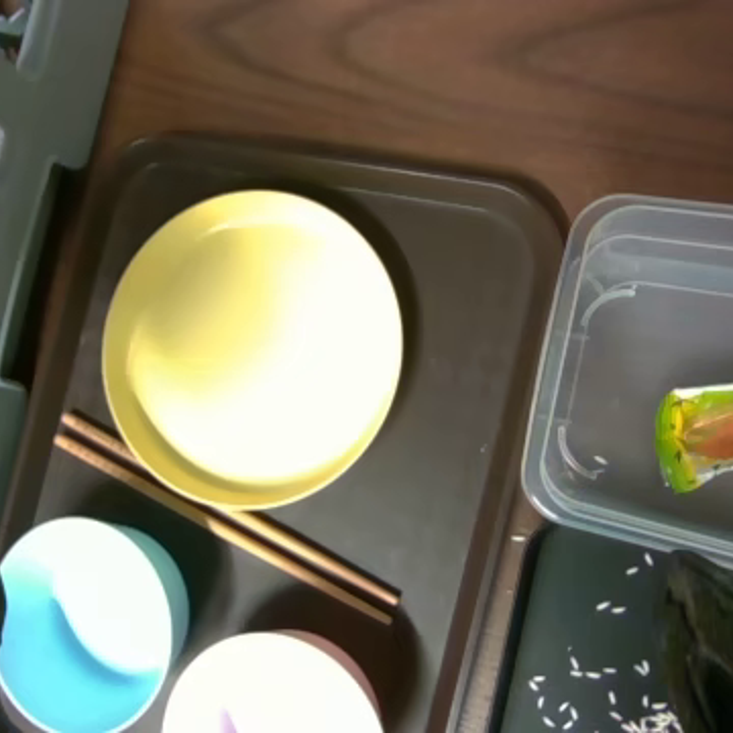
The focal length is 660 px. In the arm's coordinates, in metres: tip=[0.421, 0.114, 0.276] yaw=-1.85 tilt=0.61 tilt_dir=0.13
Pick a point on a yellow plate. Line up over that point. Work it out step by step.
Yellow plate: at (255, 322)
Where the gripper would land: (459, 491)
Gap right in the image ≈ -0.120 m
Gap up in the image ≈ 0.098 m
Image right, in the arm's axes = (cos(yaw), sin(yaw)) = (cos(-1.85), sin(-1.85)) = (-0.276, -0.961)
Image up, in the arm's axes = (-sin(yaw), cos(yaw)) = (0.961, -0.276)
Move = gap right × image right + gap up × image up = -0.120 × (-0.276, -0.961) + 0.098 × (0.961, -0.276) = (0.127, 0.088) m
Goal = tip + move = (0.421, 0.114) + (0.127, 0.088) = (0.548, 0.202) m
Distance to move = √(0.127² + 0.088²) = 0.155 m
Lined up already (within 0.02 m)? 0.155 ≥ 0.02, so no
